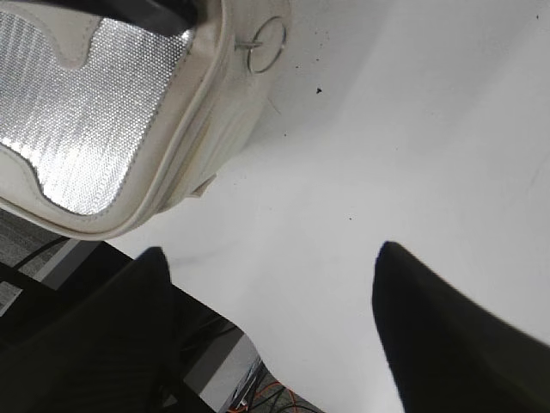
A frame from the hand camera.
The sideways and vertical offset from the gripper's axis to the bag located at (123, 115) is 0.059 metres left and 0.030 metres up.
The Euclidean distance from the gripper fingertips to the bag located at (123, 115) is 0.098 metres.
